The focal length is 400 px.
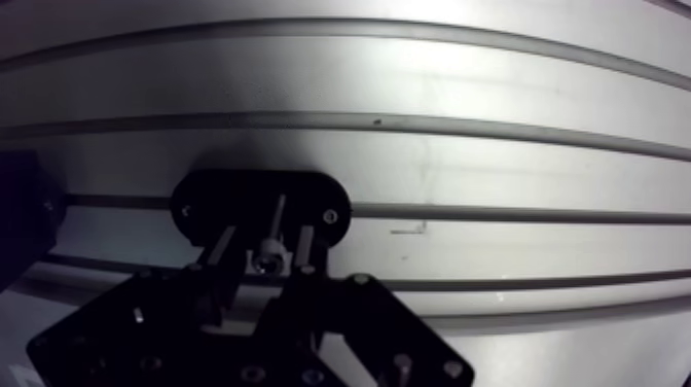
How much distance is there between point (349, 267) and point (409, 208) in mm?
51

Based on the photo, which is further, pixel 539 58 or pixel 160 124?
pixel 160 124

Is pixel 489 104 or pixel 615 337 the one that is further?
pixel 615 337

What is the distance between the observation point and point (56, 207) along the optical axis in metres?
0.218

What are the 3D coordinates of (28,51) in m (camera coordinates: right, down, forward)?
(-0.210, -0.102, 0.187)

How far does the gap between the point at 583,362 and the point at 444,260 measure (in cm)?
16.0

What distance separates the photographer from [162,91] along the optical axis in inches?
7.83

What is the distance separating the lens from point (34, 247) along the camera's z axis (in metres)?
0.210

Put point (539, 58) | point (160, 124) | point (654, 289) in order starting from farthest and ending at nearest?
point (654, 289), point (160, 124), point (539, 58)

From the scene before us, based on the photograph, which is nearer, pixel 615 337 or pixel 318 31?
pixel 318 31

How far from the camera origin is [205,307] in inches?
4.75

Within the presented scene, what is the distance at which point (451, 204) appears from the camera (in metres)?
0.220

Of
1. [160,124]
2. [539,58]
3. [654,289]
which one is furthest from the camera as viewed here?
[654,289]

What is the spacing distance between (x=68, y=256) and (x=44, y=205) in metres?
0.050

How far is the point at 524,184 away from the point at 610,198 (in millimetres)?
69

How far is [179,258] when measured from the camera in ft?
0.780

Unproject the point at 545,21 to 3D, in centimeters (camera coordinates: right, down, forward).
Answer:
(11.2, -10.0, 17.8)

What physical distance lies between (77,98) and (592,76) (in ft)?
1.025

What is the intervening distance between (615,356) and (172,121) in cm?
37.0

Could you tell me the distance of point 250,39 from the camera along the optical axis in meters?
0.189

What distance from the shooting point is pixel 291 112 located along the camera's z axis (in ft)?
0.681

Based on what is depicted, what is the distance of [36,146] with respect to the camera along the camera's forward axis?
0.695ft

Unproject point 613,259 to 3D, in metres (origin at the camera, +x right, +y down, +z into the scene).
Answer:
(0.195, 0.040, 0.231)
